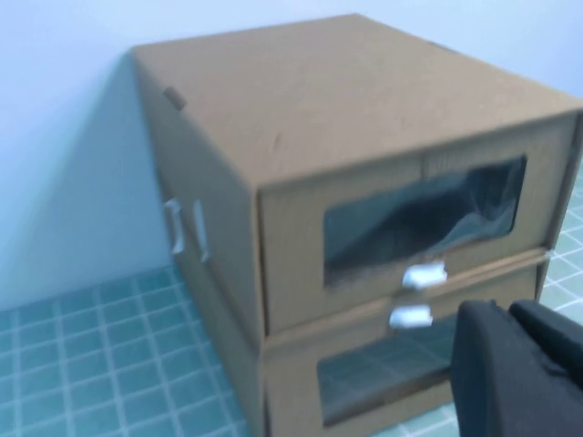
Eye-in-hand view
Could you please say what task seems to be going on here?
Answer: The gripper seems to be approaching the front of the brown cabinet-like box, perhaps to open or close it.
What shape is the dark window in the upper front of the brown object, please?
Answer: Rectangular
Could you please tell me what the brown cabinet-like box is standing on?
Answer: A tiled surface
Give me the range from the camera to the pale wall @ <64, 137>.
Answer: 62.8 centimetres
